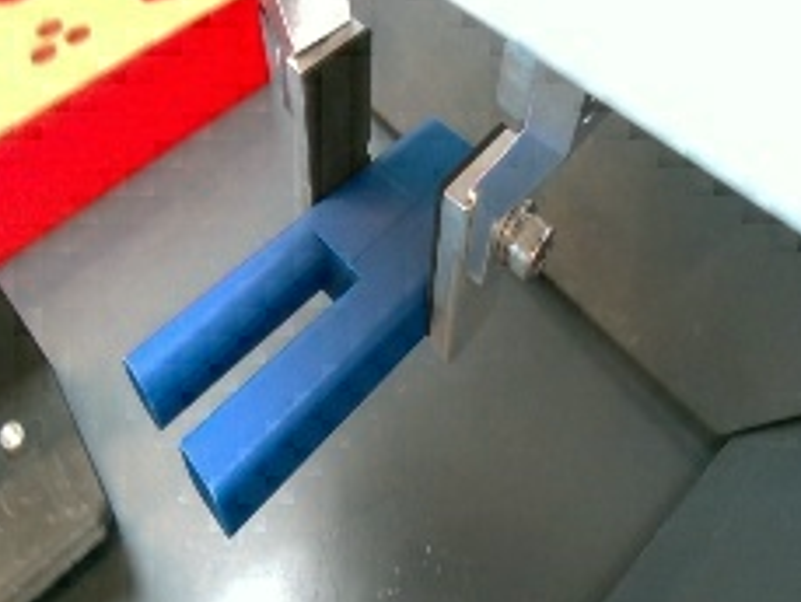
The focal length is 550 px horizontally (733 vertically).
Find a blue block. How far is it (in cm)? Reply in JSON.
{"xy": [369, 243], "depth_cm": 13.6}
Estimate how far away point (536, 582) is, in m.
0.206
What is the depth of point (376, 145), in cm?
32.6
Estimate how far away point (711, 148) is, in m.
0.060
